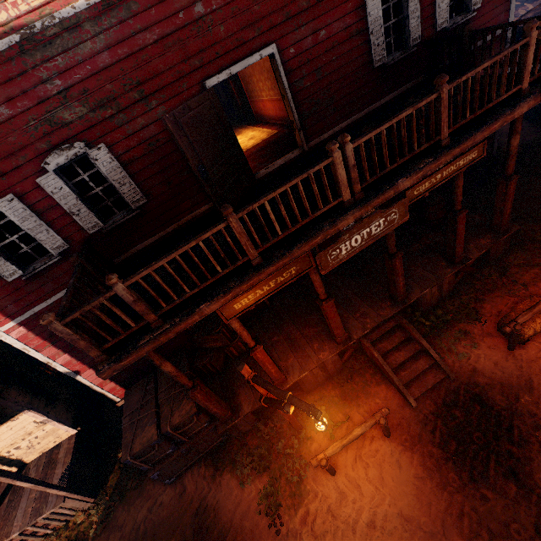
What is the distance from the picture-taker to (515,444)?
17.5 feet

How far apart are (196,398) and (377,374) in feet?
15.4

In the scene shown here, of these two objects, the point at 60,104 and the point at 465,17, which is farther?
the point at 465,17

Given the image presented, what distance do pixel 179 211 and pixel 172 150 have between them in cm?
140

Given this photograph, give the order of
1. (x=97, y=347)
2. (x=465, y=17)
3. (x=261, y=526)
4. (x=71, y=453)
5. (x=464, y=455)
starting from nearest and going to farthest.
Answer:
(x=97, y=347)
(x=464, y=455)
(x=261, y=526)
(x=465, y=17)
(x=71, y=453)

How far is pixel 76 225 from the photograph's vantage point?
602 cm

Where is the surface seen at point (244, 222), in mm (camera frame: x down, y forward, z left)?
(-1028, 5824, 555)

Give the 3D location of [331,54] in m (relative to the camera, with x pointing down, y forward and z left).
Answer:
(-5.07, 6.36, -1.44)

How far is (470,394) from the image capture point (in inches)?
244

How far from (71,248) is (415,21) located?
32.6 ft

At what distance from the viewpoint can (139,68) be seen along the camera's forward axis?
16.9 ft

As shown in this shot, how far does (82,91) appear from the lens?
5.03 metres

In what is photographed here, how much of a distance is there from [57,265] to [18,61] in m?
3.85

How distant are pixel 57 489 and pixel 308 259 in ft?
28.7

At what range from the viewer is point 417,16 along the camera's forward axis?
261 inches

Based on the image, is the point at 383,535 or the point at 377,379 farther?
the point at 377,379

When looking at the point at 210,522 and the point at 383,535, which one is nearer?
the point at 383,535

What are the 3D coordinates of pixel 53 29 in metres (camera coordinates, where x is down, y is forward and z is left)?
(-4.03, 4.52, 3.62)

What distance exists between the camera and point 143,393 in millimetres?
7574

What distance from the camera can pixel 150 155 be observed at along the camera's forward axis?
19.4 feet

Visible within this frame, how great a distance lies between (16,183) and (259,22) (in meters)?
5.83

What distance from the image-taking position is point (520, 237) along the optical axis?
8352 millimetres

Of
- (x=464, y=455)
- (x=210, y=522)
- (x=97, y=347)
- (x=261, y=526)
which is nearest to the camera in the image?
(x=97, y=347)
